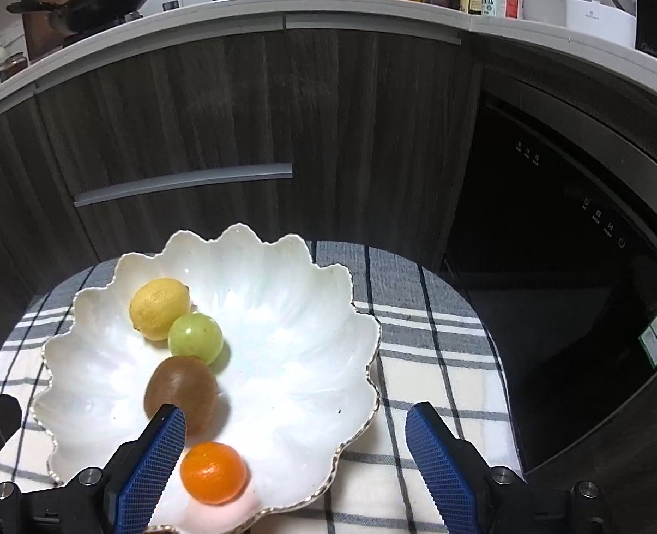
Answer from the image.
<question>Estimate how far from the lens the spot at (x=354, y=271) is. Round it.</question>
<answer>approx. 39 cm</answer>
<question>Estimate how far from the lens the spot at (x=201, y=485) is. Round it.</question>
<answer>approx. 17 cm</answer>
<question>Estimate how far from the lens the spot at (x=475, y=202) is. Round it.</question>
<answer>approx. 70 cm</answer>
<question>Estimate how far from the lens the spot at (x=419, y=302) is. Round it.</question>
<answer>approx. 35 cm</answer>
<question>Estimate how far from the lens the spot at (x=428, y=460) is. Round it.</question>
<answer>approx. 9 cm</answer>
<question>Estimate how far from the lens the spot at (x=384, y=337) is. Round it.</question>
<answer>approx. 32 cm</answer>
